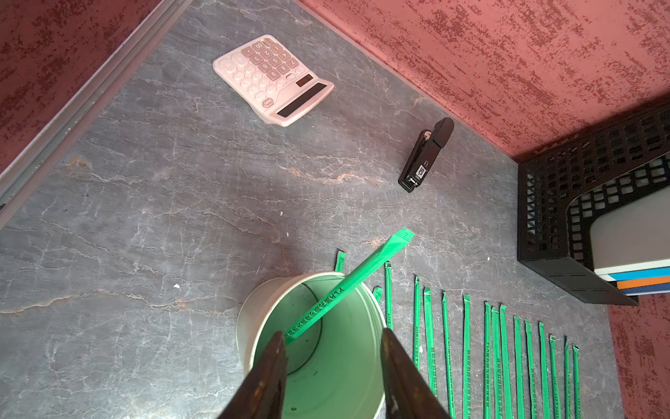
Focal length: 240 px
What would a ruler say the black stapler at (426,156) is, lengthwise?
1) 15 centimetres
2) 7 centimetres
1
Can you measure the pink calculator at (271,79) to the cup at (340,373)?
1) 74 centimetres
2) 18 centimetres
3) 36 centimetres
3
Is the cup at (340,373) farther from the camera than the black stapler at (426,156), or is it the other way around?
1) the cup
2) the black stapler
2
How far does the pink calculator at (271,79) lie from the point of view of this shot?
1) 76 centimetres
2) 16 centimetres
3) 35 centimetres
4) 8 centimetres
3
